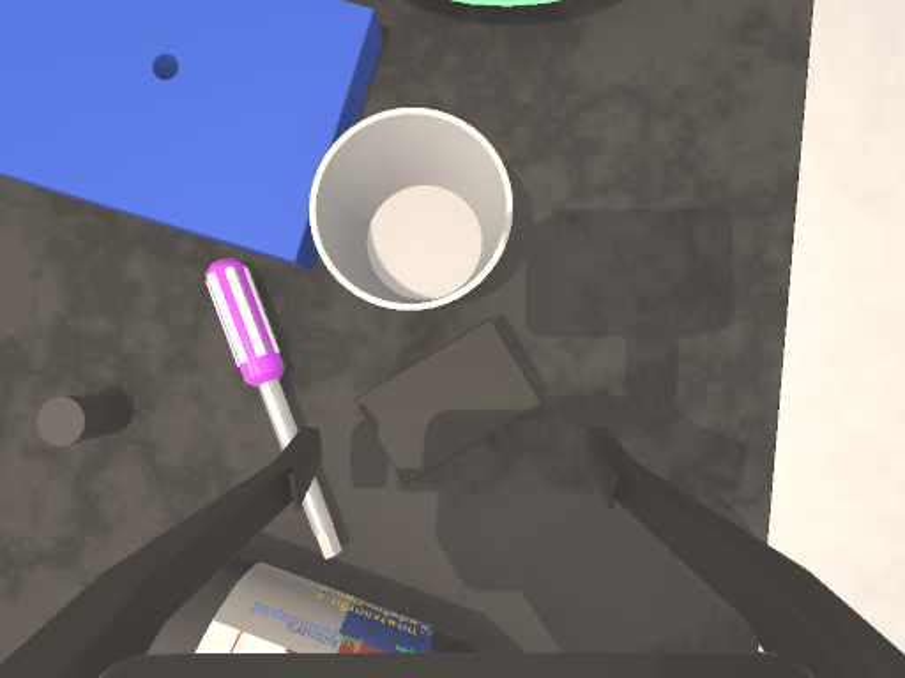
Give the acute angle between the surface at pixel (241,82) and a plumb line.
approx. 90 degrees
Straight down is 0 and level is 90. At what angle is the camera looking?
approx. 2 degrees
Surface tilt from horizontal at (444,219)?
approx. 0 degrees
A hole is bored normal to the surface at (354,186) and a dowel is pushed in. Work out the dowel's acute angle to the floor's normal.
approx. 82 degrees
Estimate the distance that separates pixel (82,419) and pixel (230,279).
approx. 3 in
